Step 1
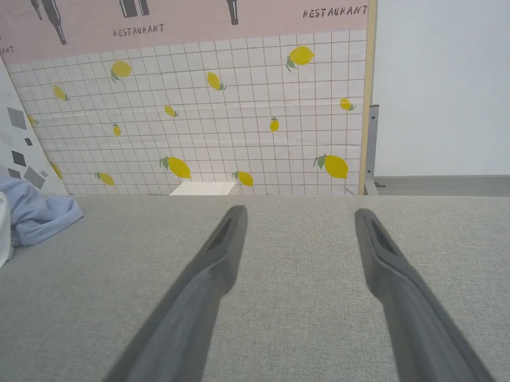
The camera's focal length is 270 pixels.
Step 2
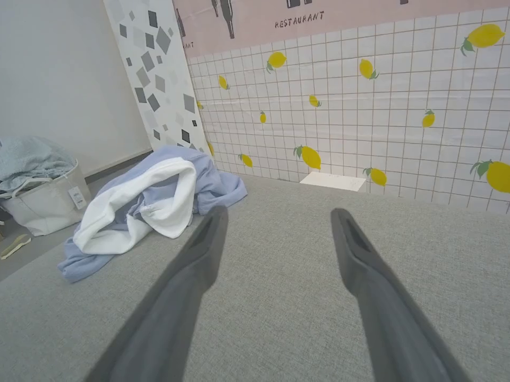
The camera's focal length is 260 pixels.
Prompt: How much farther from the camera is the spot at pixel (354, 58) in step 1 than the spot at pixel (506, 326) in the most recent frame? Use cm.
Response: 51.8 centimetres

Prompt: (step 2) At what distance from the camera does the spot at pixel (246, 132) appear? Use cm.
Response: 108.4 centimetres

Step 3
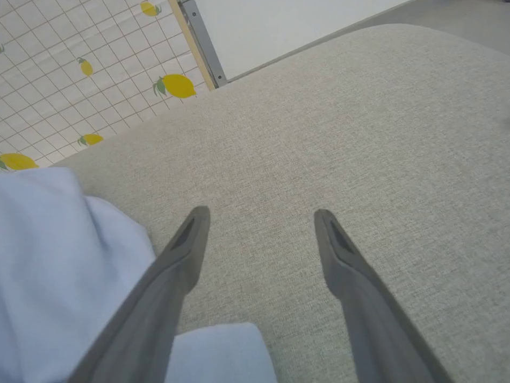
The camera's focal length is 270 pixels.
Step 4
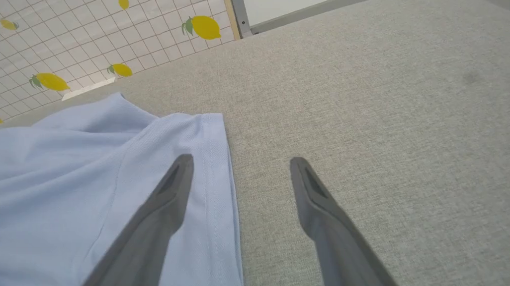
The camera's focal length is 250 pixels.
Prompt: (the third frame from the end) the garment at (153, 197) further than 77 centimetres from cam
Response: no

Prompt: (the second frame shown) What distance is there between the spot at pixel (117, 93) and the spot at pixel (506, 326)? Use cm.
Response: 204.1 centimetres

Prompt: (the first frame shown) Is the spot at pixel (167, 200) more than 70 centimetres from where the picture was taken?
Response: no

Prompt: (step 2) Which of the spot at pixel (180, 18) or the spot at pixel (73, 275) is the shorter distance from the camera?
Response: the spot at pixel (73, 275)

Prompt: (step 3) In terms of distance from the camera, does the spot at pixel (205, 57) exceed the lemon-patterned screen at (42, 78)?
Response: yes

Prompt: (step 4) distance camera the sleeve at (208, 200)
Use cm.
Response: 17.5 centimetres

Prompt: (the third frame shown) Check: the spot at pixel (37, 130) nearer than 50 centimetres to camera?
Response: no

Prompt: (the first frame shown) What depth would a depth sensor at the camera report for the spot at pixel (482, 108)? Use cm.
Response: 81.2 centimetres

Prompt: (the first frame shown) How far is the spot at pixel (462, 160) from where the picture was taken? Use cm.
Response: 90.5 centimetres

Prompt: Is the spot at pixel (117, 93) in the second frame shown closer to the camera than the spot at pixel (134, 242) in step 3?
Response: no

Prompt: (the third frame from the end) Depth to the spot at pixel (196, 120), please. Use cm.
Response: 123.2 centimetres

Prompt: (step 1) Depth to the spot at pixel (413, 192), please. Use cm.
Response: 95.3 centimetres

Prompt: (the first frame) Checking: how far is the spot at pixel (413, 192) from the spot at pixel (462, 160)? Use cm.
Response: 21.1 centimetres

